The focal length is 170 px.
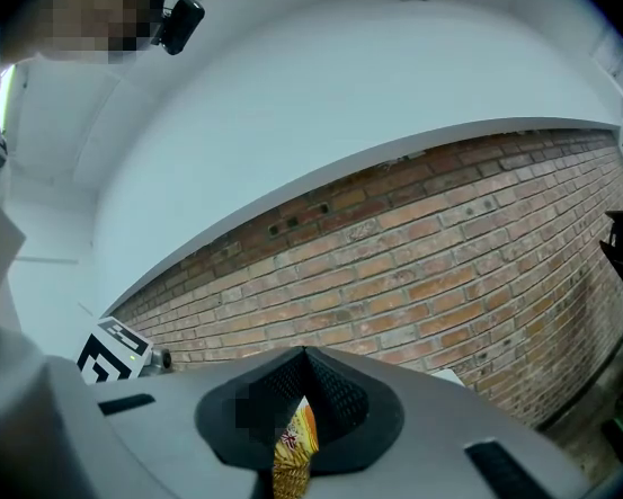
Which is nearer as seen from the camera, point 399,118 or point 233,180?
point 399,118

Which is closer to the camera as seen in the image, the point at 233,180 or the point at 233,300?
the point at 233,180

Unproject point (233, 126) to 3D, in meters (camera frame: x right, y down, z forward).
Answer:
(-0.295, -0.479, 0.553)

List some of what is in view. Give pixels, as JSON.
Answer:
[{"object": "yellow-orange packet", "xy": [294, 453]}]

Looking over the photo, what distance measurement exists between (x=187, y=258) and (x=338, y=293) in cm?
72.6

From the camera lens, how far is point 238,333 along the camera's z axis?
1.959 ft

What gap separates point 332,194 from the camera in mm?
562

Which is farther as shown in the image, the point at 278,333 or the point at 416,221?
the point at 278,333

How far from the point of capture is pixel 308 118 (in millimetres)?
464

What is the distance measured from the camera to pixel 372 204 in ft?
1.72

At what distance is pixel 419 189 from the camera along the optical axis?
0.49 metres

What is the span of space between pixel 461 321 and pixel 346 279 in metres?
0.39

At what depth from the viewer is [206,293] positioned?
66.6cm

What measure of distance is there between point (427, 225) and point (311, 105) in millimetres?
527

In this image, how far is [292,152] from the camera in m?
0.46

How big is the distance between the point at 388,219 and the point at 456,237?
0.23m

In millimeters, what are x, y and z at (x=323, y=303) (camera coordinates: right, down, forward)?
(40, 171, 524)

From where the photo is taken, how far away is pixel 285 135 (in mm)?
477
